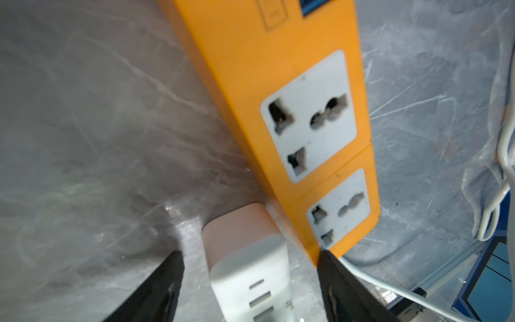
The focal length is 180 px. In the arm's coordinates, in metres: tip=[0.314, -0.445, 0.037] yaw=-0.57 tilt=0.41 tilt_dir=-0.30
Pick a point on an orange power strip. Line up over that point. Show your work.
Orange power strip: pixel (274, 54)
Where the gripper would land: (252, 260)
Gap right in the image ≈ 0.001 m
Gap up in the image ≈ 0.090 m
Image right, in the arm's axes = (cos(yaw), sin(yaw)) = (cos(-0.57), sin(-0.57)) = (0.842, -0.540)
Image up, in the arm's axes = (-sin(yaw), cos(yaw)) = (0.540, 0.842)
Move = gap right × image right + gap up × image up = 0.001 × (0.842, -0.540) + 0.090 × (0.540, 0.842) = (0.049, 0.075) m
Goal = tip + move = (0.314, -0.445) + (0.049, 0.075) = (0.363, -0.370) m
Distance to move = √(0.049² + 0.075²) = 0.090 m
Lined up already (within 0.02 m)? 0.090 ≥ 0.02, so no
